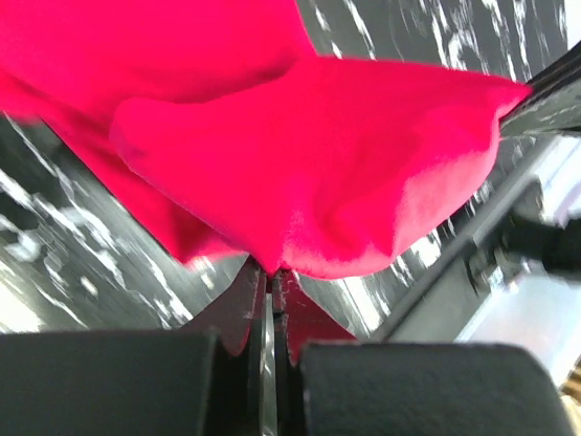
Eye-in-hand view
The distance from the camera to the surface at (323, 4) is 34.2 centimeters.
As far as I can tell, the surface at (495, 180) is 57.5 centimeters from the camera.
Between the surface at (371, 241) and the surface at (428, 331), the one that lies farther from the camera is the surface at (428, 331).
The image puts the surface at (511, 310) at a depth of 68.7 centimeters.
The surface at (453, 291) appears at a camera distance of 56.3 centimeters.
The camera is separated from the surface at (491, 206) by 58.2 centimeters.
